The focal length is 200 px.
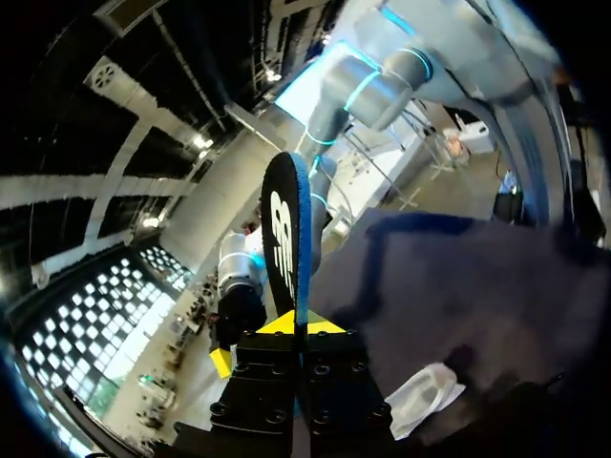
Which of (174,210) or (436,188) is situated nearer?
(436,188)

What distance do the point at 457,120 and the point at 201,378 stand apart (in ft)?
22.000

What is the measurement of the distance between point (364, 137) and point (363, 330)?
13.312 ft

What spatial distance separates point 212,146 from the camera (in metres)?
6.706

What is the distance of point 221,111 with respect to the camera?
18.845ft

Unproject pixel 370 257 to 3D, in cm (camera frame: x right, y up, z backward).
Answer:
(27.3, -9.4, -78.6)

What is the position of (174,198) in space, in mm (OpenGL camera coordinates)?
(-5189, 1407, -6830)

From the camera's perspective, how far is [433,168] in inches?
81.00

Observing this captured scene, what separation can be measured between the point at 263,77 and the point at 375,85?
766.5 cm

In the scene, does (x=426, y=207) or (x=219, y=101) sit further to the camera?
(x=219, y=101)

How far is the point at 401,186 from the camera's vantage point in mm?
2497

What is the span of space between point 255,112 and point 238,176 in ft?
8.397

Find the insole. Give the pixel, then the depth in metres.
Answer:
[287, 230], 0.117 metres

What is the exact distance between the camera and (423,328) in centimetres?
38.8

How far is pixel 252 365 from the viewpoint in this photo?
0.071 meters

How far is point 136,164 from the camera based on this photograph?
13.678 ft

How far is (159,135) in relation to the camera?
4.292m

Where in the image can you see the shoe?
(425, 391)

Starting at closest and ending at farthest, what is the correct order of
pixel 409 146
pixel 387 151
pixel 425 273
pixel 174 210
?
pixel 425 273 → pixel 409 146 → pixel 387 151 → pixel 174 210
